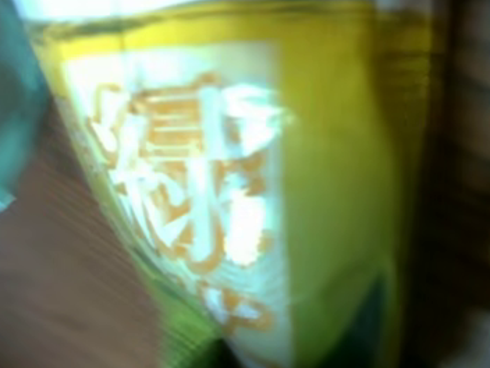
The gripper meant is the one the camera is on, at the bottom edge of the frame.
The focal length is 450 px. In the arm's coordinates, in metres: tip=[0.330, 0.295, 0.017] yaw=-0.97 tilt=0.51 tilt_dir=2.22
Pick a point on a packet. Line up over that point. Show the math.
Packet: at (213, 50)
Going straight down, the gripper lands at: (305, 363)
Offset right in the image ≈ -0.012 m
Offset up in the image ≈ 0.063 m
Image right, in the arm's axes = (cos(yaw), sin(yaw)) = (cos(-0.97), sin(-0.97)) = (0.565, -0.825)
Image up, in the arm's axes = (-sin(yaw), cos(yaw)) = (0.825, 0.565)
Move = offset right × image right + offset up × image up = -0.012 × (0.565, -0.825) + 0.063 × (0.825, 0.565) = (0.045, 0.045) m
New position = tip + move = (0.330, 0.295) + (0.045, 0.045) = (0.375, 0.340) m
Length of the move = √(0.045² + 0.045²) = 0.064 m
Already lined up (within 0.02 m)? 0.064 ≥ 0.02, so no
